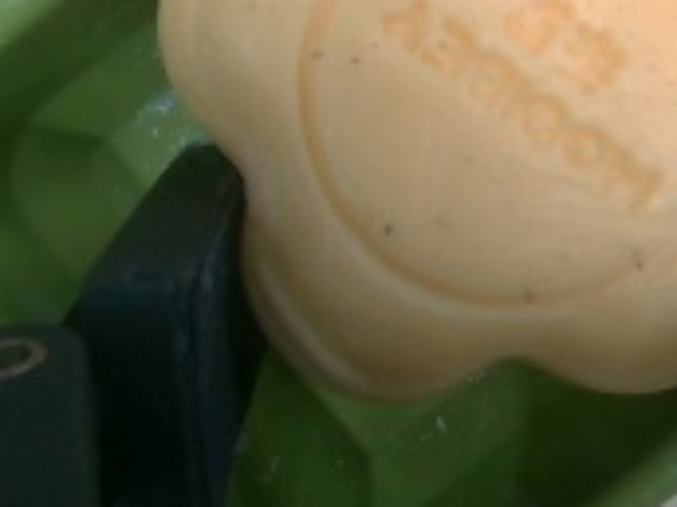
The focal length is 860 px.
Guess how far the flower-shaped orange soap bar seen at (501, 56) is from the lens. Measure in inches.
about 2.5 inches
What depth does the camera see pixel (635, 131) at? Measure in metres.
about 0.065 metres
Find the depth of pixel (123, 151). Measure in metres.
about 0.117 metres
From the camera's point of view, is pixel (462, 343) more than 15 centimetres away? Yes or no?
no
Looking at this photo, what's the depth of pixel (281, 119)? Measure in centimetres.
about 7.1 centimetres
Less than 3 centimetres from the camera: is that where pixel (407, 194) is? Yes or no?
no
